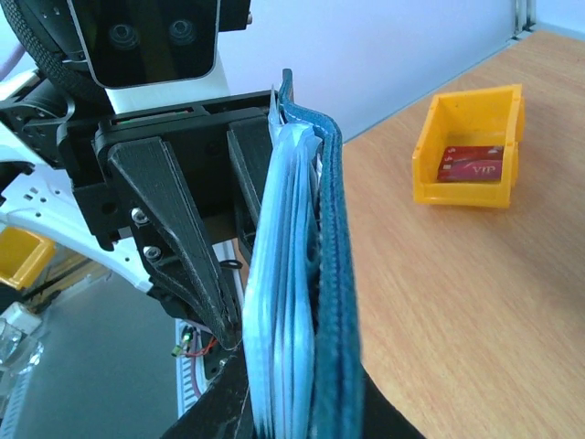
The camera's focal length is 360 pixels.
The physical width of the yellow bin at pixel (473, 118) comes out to 12.2 cm.
